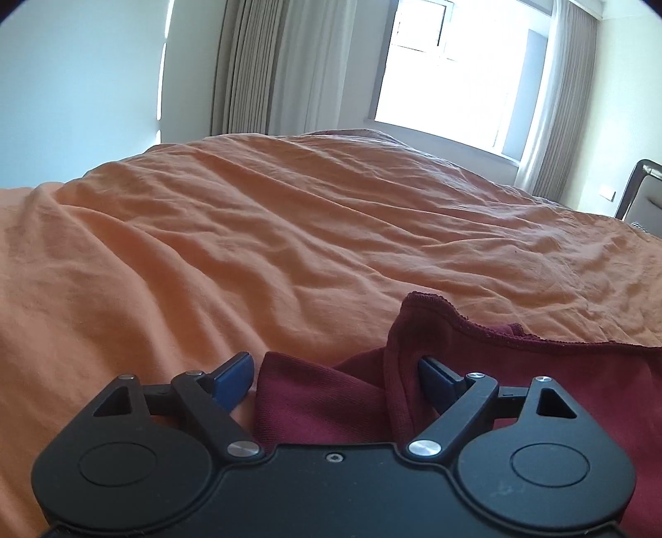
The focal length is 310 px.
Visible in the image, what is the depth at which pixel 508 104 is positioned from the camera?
7.879 feet

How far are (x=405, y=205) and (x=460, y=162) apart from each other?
2.41 m

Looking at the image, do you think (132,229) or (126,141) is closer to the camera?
(132,229)

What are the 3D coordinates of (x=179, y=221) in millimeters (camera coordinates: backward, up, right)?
(-243, 55, -136)

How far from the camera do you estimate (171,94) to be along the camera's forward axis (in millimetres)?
1599

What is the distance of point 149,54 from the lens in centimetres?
120.1

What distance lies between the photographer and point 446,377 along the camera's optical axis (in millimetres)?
116

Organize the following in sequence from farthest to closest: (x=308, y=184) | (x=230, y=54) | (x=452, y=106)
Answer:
(x=452, y=106), (x=230, y=54), (x=308, y=184)

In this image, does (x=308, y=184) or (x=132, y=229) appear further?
(x=308, y=184)

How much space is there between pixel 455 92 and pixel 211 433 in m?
3.26

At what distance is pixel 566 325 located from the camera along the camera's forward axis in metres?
0.25

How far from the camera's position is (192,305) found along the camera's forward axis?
16.0 centimetres

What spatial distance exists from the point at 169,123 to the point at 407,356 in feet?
7.46

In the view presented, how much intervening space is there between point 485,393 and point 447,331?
80 mm

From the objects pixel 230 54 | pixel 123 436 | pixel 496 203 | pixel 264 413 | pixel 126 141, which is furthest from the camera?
pixel 230 54

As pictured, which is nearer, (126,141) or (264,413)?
(264,413)

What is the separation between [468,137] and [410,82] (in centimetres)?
78.5

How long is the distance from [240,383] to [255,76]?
8.745 feet

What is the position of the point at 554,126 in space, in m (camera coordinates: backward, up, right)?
(-1.881, 1.334, 1.855)

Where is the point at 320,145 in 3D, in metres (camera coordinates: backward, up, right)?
(-0.521, 0.251, -0.028)

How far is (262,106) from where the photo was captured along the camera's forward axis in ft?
7.26

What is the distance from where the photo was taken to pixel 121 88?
1.13 meters

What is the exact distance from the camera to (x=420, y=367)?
0.454 feet
